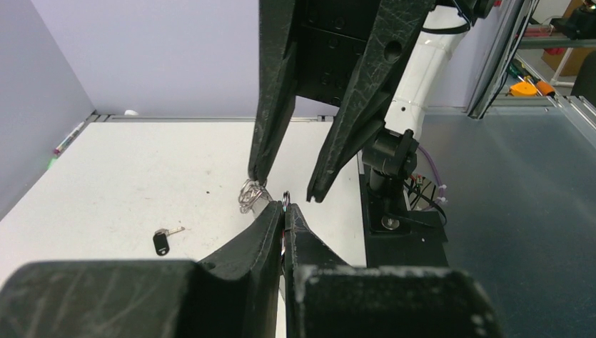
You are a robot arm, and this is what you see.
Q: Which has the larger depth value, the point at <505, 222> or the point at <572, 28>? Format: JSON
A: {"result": "point at <572, 28>"}
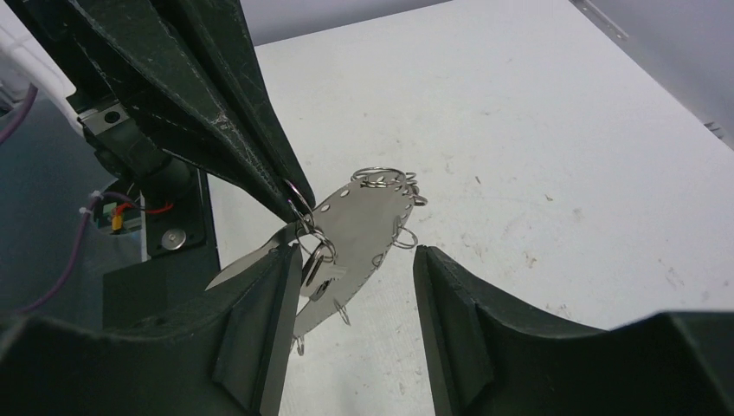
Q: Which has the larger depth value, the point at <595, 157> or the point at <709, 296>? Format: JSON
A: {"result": "point at <595, 157>"}
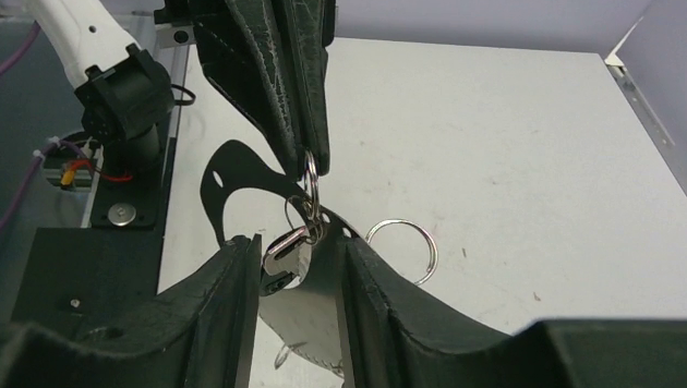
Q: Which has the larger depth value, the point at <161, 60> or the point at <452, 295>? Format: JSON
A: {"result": "point at <161, 60>"}
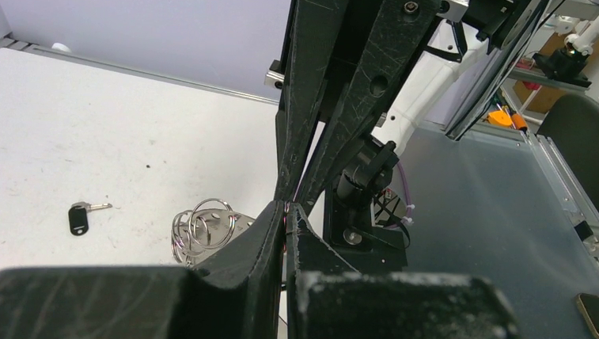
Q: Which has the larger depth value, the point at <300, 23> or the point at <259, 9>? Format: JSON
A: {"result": "point at <259, 9>"}
